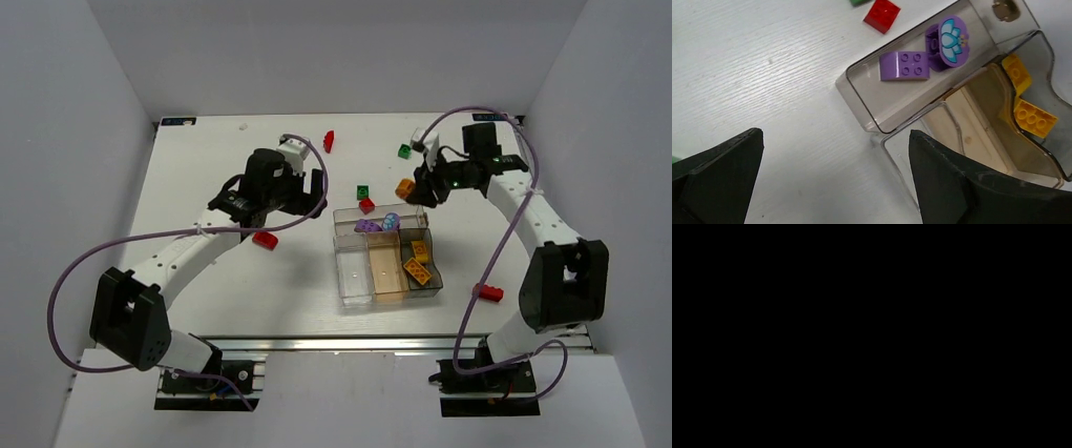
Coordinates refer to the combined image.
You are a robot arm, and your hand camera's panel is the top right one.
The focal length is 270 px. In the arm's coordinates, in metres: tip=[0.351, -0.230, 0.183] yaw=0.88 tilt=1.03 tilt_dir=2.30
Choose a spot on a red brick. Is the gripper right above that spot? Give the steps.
Red brick: at (881, 13)
Going straight down, the gripper lands at: (805, 137)
Error right in the image ≈ 0.084 m
Error up in the image ≈ 0.147 m
Image right, in the arm's axes = (cos(yaw), sin(yaw)) = (cos(0.88), sin(0.88)) = (0.637, 0.771)
Image up, in the arm's axes = (-sin(yaw), cos(yaw)) = (-0.771, 0.637)
Move = error right * image right + error up * image up = 0.084 * (0.637, 0.771) + 0.147 * (-0.771, 0.637) = (-0.060, 0.158) m
Goal = tip + move = (0.351, -0.230) + (-0.060, 0.158) = (0.291, -0.072) m
Distance to move = sqrt((-0.060)^2 + 0.158^2) = 0.169 m
Lined up (within 0.02 m)? 0.169 >= 0.02, so no
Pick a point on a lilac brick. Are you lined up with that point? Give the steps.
Lilac brick: at (905, 65)
Going straight down, the gripper lands at: (805, 137)
Error right in the image ≈ 0.112 m
Error up in the image ≈ 0.086 m
Image right, in the arm's axes = (cos(yaw), sin(yaw)) = (cos(0.88), sin(0.88)) = (0.637, 0.771)
Image up, in the arm's axes = (-sin(yaw), cos(yaw)) = (-0.771, 0.637)
Move = error right * image right + error up * image up = 0.112 * (0.637, 0.771) + 0.086 * (-0.771, 0.637) = (0.005, 0.141) m
Goal = tip + move = (0.351, -0.230) + (0.005, 0.141) = (0.356, -0.089) m
Distance to move = sqrt(0.005^2 + 0.141^2) = 0.141 m
Lined up (within 0.02 m)? 0.141 >= 0.02, so no
